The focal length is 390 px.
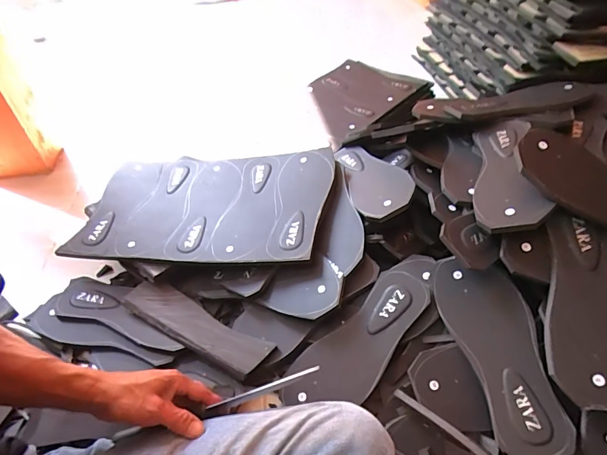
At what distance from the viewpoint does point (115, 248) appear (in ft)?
2.076

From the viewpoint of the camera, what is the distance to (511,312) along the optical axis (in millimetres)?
488

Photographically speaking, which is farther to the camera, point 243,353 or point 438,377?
point 243,353

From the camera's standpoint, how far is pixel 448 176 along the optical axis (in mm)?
605

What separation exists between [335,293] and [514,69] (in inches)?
27.40

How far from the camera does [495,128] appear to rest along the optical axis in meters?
0.625

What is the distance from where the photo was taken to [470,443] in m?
0.445

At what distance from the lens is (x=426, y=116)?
683 mm

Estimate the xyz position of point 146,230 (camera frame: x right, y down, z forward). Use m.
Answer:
(-0.273, 0.005, 0.669)

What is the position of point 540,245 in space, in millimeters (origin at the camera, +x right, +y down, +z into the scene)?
(303, 23, 493)

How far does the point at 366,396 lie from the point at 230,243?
0.304 m

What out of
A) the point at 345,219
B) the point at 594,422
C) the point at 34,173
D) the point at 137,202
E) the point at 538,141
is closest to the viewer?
the point at 594,422

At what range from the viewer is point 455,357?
1.630 ft

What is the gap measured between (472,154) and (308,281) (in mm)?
339

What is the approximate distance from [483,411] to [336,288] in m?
0.235

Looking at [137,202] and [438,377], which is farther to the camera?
[137,202]

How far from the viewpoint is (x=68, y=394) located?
380 millimetres

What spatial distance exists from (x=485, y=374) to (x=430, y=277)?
140mm

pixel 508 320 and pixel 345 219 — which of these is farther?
pixel 345 219

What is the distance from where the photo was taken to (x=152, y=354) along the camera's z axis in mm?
567

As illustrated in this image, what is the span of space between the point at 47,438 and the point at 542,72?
110.4cm

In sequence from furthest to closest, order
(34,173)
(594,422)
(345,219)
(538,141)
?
(34,173) → (345,219) → (538,141) → (594,422)

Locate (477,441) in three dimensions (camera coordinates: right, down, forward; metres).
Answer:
(0.207, 0.255, 0.459)
